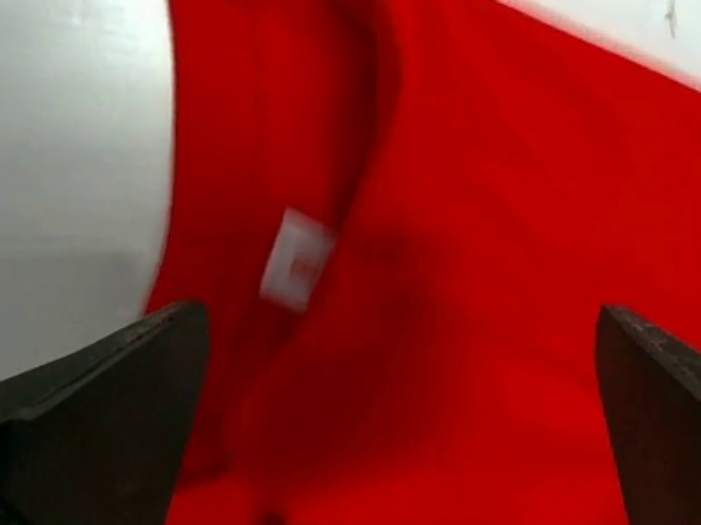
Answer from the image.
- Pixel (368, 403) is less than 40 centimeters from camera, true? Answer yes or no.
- Yes
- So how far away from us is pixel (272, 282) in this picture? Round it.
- About 20 centimeters
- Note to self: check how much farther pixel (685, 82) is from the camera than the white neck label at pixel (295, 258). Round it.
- About 5 centimeters
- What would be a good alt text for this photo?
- A blurry close-up of red fabric with a small white tag, seen between two dark gripper fingers.
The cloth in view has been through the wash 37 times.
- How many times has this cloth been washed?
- 37 times
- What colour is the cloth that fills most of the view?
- Bright red
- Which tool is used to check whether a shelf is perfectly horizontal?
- A spirit level
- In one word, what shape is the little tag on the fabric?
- Rectangular
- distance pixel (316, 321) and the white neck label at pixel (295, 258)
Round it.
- About 2 centimeters
